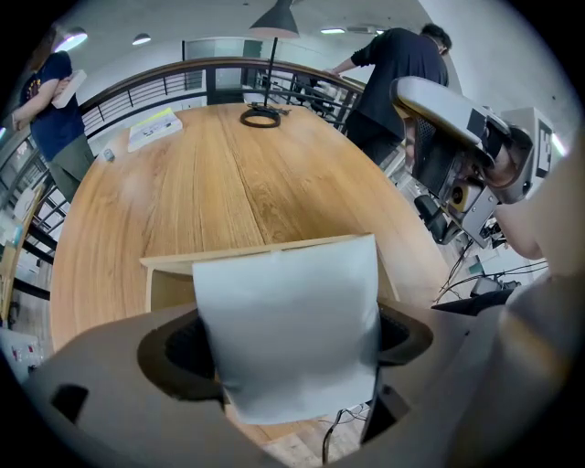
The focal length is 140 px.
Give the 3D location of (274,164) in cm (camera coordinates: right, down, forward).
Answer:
(-4.1, -15.5, 29.1)

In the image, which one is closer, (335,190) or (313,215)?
(313,215)

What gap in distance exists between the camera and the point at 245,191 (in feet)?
0.777

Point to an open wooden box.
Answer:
[256,253]

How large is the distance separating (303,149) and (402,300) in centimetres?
43.0

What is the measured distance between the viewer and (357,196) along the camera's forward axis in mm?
304

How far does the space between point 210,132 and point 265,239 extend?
38.7 cm

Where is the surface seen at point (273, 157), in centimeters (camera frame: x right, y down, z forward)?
(-4.5, -18.1, 30.5)

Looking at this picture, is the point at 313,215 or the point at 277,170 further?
the point at 277,170

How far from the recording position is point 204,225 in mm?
189

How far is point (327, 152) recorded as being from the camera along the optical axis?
38.0cm

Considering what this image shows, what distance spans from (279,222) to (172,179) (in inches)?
9.33

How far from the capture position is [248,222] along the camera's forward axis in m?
0.209

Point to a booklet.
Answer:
(153, 127)

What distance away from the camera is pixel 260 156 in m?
0.297

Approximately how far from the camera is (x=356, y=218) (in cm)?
26.7

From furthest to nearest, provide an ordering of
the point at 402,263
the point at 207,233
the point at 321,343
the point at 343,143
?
1. the point at 343,143
2. the point at 402,263
3. the point at 207,233
4. the point at 321,343

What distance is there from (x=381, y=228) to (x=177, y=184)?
0.428 metres

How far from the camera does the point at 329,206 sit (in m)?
0.266

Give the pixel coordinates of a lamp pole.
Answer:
(271, 55)
